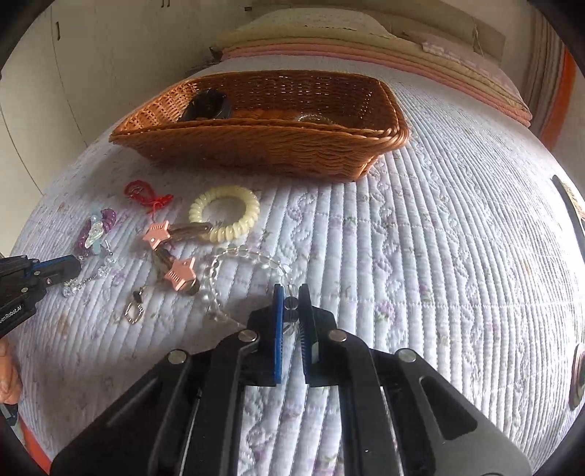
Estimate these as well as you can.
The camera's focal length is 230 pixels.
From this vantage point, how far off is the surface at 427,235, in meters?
0.155 m
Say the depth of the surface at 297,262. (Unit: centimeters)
14.4 cm
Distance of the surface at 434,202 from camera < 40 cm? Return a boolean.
true
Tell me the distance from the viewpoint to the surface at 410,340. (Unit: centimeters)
11.0 cm
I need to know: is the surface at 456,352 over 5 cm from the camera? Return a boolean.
true
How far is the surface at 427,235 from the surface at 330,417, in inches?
5.7 in
